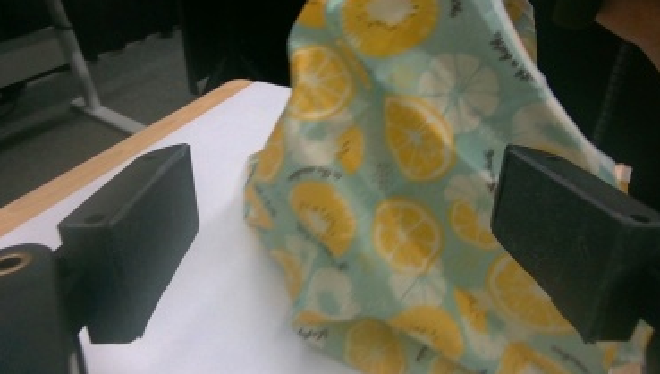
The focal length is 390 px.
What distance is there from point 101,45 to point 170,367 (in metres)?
2.430

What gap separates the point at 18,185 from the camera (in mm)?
1390

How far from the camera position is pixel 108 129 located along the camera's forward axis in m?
1.664

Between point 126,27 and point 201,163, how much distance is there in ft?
7.467

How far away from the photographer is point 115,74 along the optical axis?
6.762 feet

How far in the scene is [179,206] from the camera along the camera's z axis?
9.3cm

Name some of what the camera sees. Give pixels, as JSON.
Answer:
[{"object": "bag", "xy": [389, 142]}]

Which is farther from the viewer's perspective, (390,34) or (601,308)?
(390,34)

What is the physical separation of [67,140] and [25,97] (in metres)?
0.512

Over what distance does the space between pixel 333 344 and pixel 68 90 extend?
218.0cm

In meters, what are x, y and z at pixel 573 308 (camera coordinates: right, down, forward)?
(0.049, 0.025, 0.080)

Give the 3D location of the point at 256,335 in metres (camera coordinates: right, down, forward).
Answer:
(-0.057, 0.115, 0.302)

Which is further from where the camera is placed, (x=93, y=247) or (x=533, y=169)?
(x=533, y=169)

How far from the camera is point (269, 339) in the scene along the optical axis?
30.1 centimetres

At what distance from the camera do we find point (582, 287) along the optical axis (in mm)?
77

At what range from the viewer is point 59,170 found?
1453 mm

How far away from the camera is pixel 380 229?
24.0cm

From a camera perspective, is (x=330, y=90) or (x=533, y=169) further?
(x=330, y=90)
